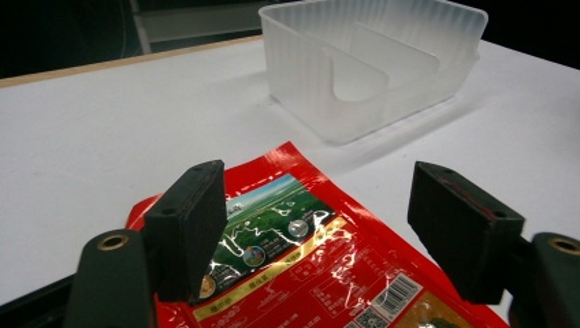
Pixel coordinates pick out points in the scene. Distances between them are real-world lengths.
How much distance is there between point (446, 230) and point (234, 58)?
1.323 ft

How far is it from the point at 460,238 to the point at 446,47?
364 millimetres

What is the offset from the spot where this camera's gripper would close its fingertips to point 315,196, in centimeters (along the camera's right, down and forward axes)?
(1.0, 1.8, 12.0)

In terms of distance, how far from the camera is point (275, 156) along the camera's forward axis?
0.266 meters

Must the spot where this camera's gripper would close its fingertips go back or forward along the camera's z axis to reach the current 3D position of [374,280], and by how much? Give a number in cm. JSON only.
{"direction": "forward", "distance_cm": 7.0}

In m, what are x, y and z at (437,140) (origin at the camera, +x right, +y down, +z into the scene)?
(0.150, -0.025, 0.302)

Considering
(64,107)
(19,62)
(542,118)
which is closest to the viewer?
(64,107)

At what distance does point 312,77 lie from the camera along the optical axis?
256mm

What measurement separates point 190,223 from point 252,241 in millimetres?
134

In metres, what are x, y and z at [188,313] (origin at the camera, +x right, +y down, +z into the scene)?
(-0.057, 0.083, 0.164)

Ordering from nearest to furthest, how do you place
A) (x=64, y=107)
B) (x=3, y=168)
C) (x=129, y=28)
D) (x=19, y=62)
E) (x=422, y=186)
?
1. (x=422, y=186)
2. (x=3, y=168)
3. (x=64, y=107)
4. (x=19, y=62)
5. (x=129, y=28)

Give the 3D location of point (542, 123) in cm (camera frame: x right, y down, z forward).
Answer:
(28.7, -4.6, 33.5)

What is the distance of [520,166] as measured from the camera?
0.913ft

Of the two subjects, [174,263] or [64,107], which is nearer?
[174,263]

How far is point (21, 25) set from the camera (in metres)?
1.228

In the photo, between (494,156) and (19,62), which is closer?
(494,156)

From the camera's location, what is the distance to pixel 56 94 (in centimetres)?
33.3

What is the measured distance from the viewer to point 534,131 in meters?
0.322

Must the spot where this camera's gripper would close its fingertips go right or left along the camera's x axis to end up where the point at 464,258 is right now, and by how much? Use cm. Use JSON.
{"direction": "right", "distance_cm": 3.5}

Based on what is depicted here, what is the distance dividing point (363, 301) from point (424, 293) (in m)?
0.039

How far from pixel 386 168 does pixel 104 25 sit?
175.8cm

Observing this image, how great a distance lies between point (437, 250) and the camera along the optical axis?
0.088 metres

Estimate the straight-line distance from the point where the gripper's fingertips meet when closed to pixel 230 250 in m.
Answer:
0.107

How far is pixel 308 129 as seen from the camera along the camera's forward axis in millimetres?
305

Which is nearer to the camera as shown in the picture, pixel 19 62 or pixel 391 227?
pixel 391 227

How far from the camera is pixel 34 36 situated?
1263 millimetres

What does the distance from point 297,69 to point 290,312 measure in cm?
20.1
